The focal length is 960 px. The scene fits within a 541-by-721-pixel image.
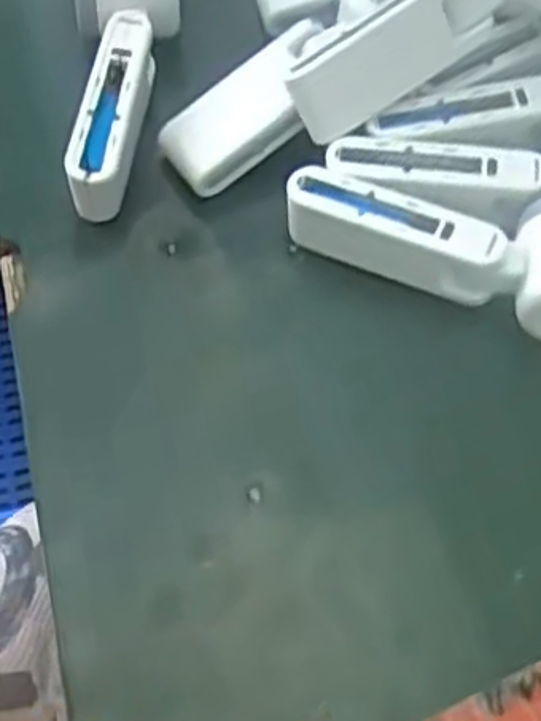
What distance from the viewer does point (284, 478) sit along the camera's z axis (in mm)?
424

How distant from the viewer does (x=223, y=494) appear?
41.9cm

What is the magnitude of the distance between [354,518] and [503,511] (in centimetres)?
6.4

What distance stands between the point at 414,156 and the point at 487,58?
7.5cm

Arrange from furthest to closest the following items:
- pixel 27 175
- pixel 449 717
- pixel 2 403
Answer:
pixel 2 403, pixel 27 175, pixel 449 717

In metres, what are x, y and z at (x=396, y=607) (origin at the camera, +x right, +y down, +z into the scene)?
(0.052, 0.102, 0.406)

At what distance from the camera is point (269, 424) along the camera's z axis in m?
0.432

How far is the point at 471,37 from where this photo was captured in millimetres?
465

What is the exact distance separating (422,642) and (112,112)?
277 mm

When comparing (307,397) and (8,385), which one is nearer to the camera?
(307,397)

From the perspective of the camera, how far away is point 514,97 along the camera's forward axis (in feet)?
1.524

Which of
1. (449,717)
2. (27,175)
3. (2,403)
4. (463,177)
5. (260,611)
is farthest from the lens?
(2,403)

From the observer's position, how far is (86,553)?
0.414 meters

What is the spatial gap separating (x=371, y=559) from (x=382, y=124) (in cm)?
20.3

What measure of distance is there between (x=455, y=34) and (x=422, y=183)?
3.00 inches

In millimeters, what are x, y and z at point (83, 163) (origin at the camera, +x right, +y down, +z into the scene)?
(-88, -93, 449)

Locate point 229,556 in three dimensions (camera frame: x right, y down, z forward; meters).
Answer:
(-0.017, 0.083, 0.413)

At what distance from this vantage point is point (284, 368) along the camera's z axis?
44.3 centimetres

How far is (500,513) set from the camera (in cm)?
42.2

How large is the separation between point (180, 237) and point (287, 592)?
0.577 feet

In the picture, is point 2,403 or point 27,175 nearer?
point 27,175

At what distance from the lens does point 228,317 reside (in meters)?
0.446
